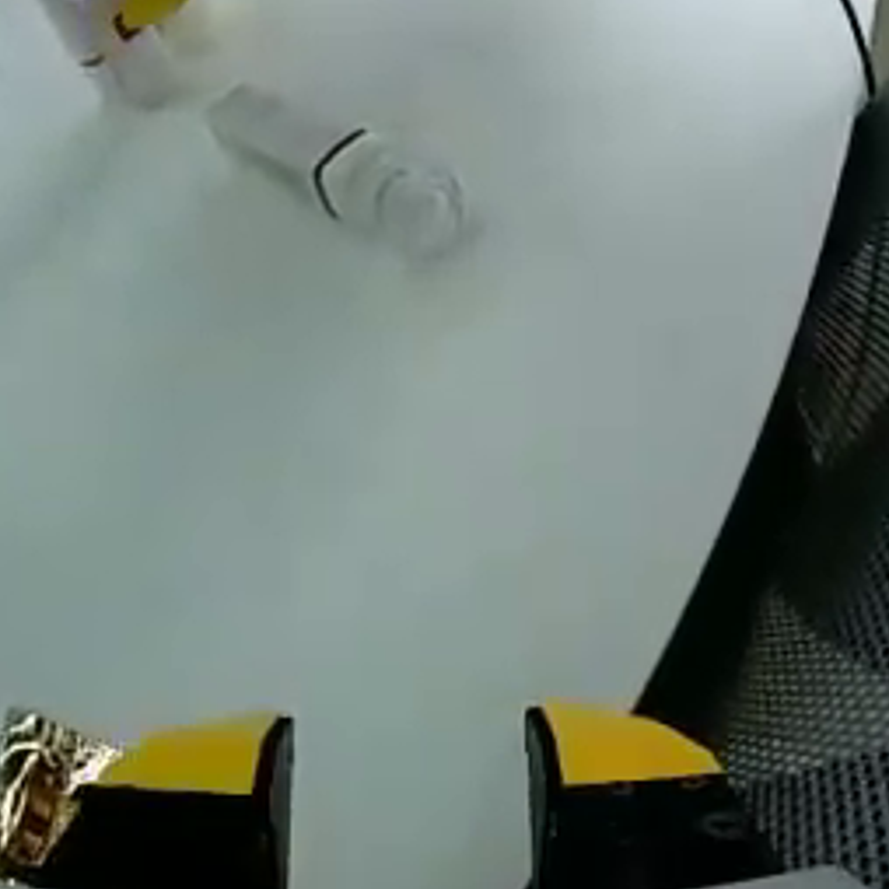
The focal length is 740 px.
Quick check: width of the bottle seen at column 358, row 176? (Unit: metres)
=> 0.032m, roughly.
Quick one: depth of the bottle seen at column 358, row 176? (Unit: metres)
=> I'd estimate 0.244m.
